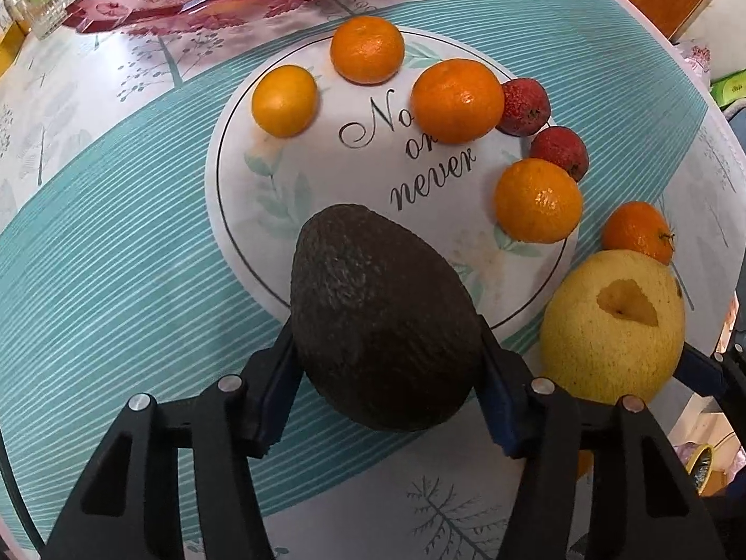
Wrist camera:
Determine whether the avocado is wider than 100 millimetres. Return a boolean. Answer: False
distance from camera to the pink tray? Answer: Close to 89 millimetres.
Find the depth of the avocado. Answer: Its depth is about 79 millimetres.
